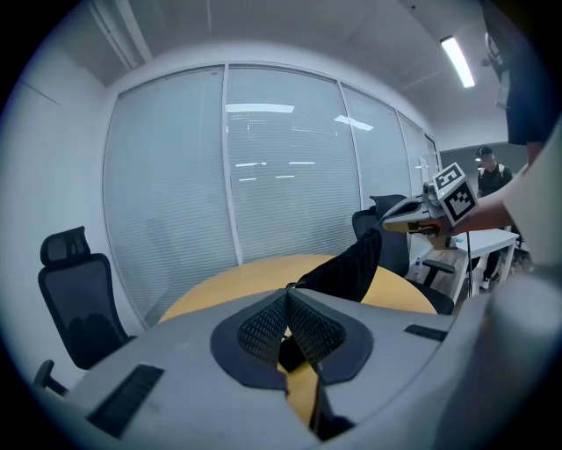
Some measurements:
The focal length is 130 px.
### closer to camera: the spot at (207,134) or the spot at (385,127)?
The spot at (207,134).

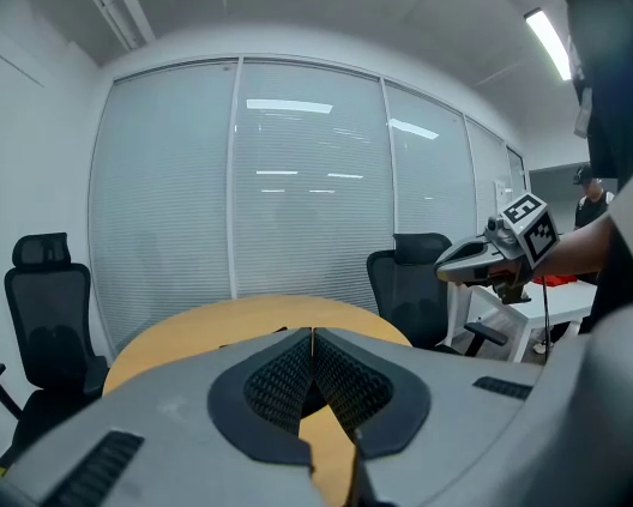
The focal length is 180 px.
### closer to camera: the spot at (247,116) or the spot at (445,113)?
The spot at (247,116).

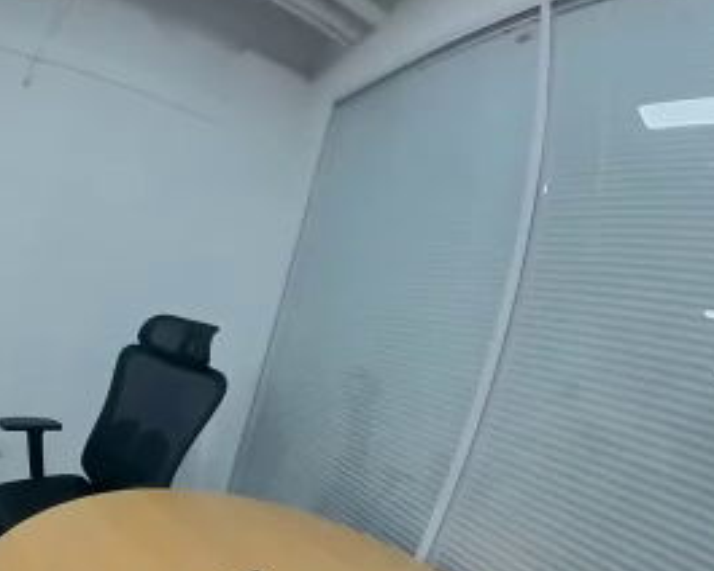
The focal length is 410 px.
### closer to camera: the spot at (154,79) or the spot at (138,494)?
The spot at (138,494).

